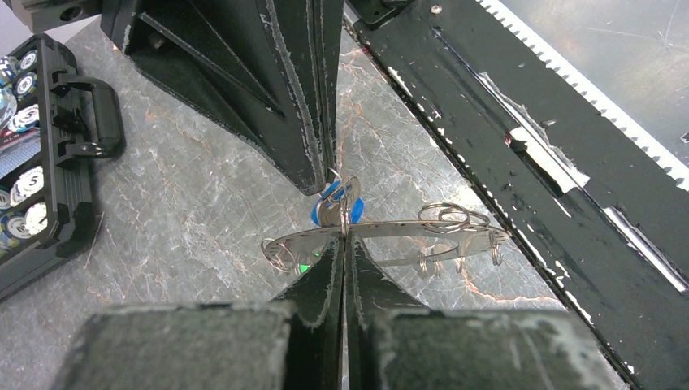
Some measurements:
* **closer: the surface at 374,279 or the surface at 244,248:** The surface at 374,279.
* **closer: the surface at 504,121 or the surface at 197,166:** The surface at 504,121.
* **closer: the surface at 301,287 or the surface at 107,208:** The surface at 301,287.
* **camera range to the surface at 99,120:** 44.7 centimeters.
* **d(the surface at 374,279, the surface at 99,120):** 49.7 centimeters.
